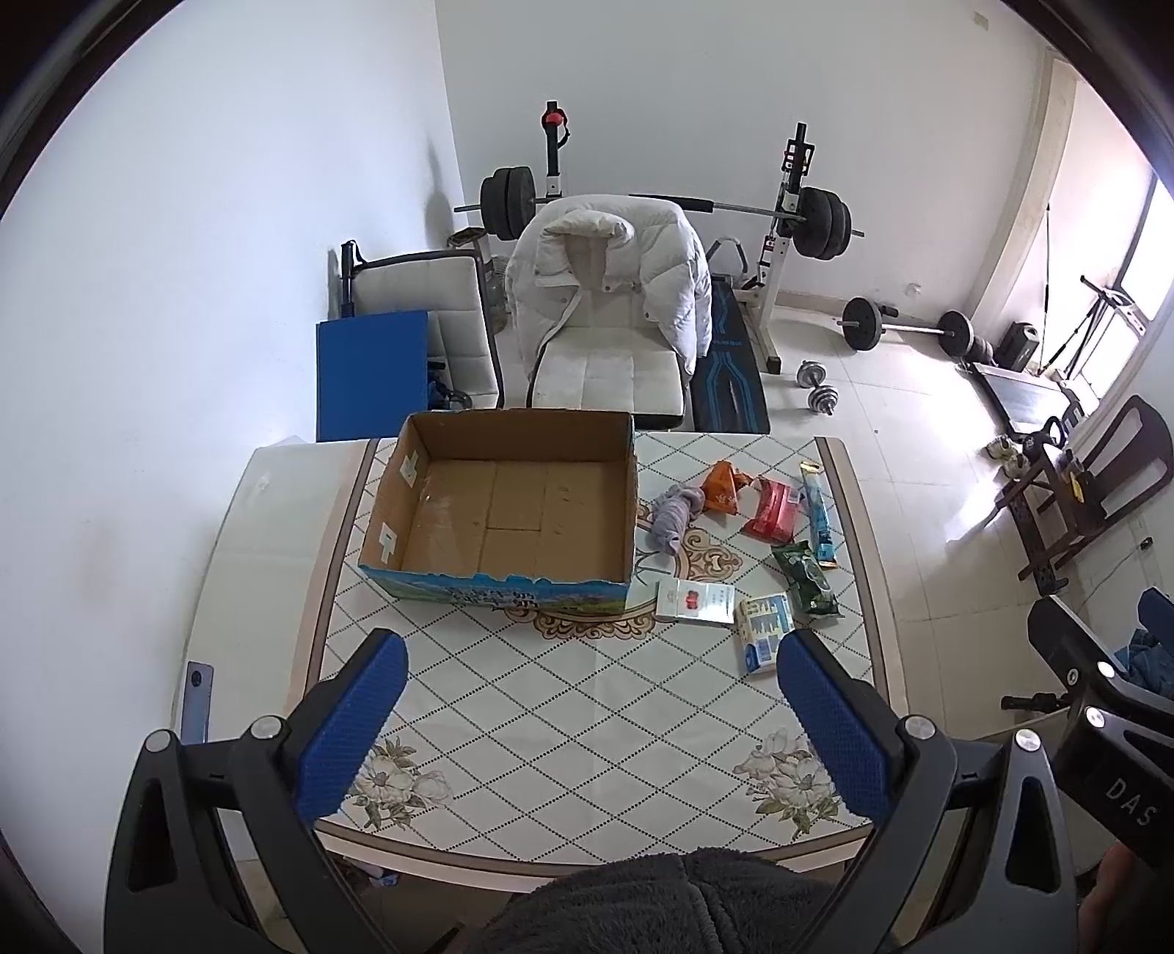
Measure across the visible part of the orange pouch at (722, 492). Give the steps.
Physical span ≈ 7.4 cm
Endpoints: (713, 512), (734, 467)
Span in pixels = √((734 − 713)² + (512 − 467)²) = 50 px
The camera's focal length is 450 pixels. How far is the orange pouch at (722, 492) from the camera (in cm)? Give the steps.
Distance from the camera = focal length × physical span / span in pixels = 450 × 7.4 / 50 = 66.6 cm
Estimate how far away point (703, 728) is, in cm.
49.2
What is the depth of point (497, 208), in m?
1.435
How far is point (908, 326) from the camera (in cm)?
216.4
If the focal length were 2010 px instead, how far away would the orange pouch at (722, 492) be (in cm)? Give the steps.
Distance from the camera = focal length × physical span / span in pixels = 2010 × 7.4 / 50 = 297.5 cm
